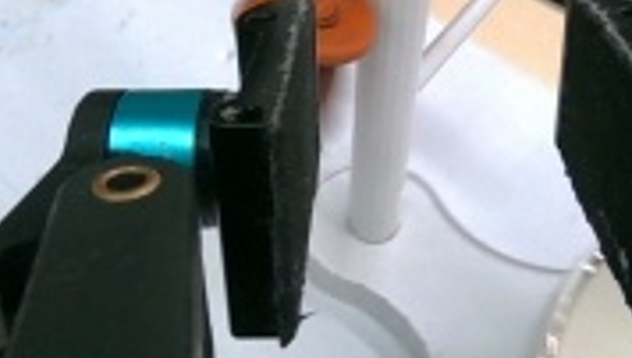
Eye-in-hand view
Q: Find which of point 431,175 and point 118,267 lies farther from the camera.
A: point 431,175
Q: Figure out whether point 143,30 or point 229,214 is nearer the camera.
A: point 229,214
Q: Length of the straight line joining point 321,292 and point 431,175? (Unit: inches) Number only.
A: 2.6
Q: what depth is point 591,299 at
(Unit: inches) Number only.
A: 7.8
